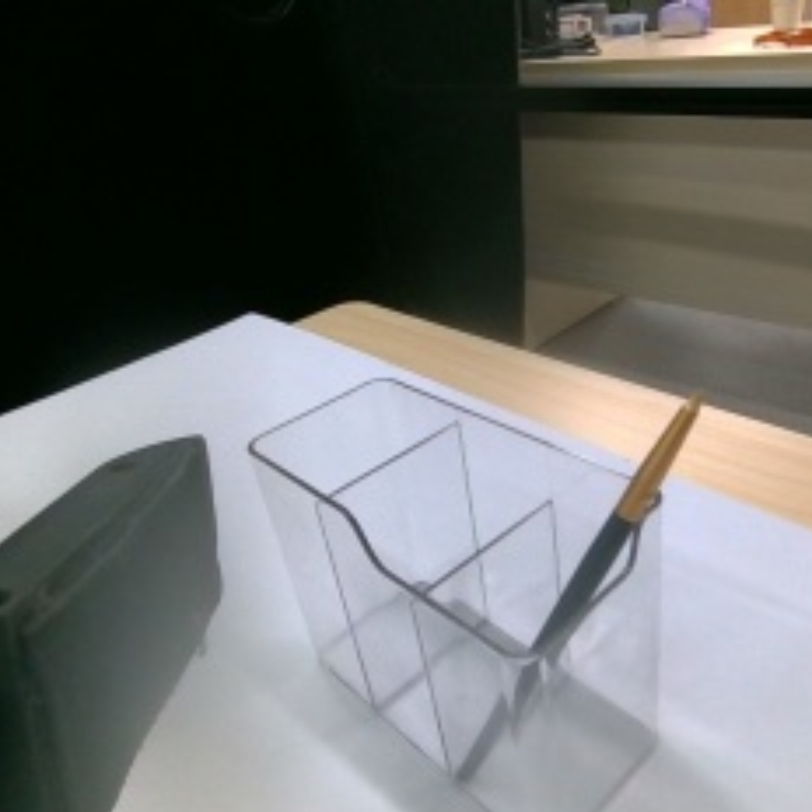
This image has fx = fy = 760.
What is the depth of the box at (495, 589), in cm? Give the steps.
Real size ≈ 16.0 cm
Edge pixels: (298, 417), (656, 731)
Size in the image = √((656 − 298)² + (731 − 417)²) = 476 px
Distance from the camera = focal length × real size / size in the image = 760 × 16.0 / 476 = 25.5 cm
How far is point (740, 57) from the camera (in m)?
1.27
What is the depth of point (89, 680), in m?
0.06
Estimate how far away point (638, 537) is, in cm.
20.4
